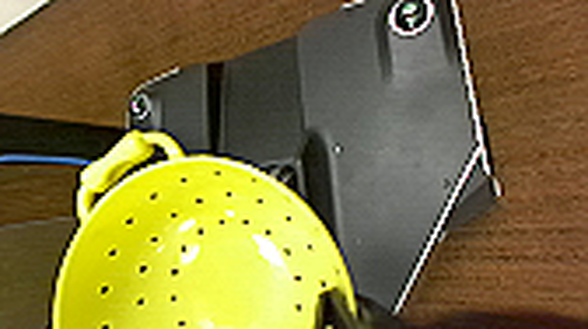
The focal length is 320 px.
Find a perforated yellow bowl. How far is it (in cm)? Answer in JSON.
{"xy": [204, 250], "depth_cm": 14.8}
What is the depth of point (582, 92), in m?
0.53
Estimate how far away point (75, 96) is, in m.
1.13
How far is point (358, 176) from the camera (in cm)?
43.5
